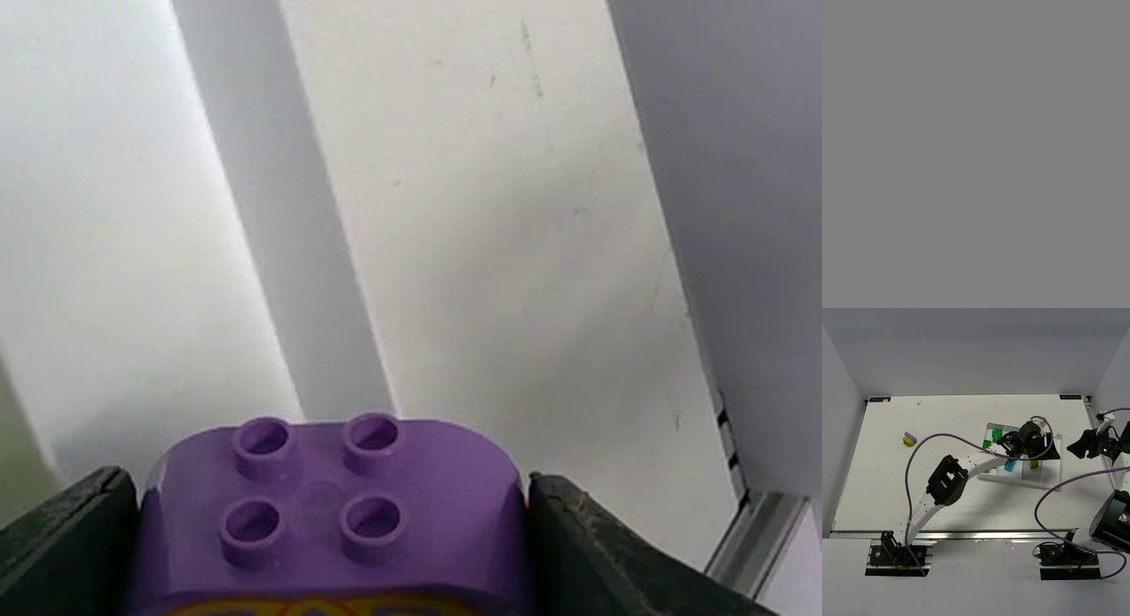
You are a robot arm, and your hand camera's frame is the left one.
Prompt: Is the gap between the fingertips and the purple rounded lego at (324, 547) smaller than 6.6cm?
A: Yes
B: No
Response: A

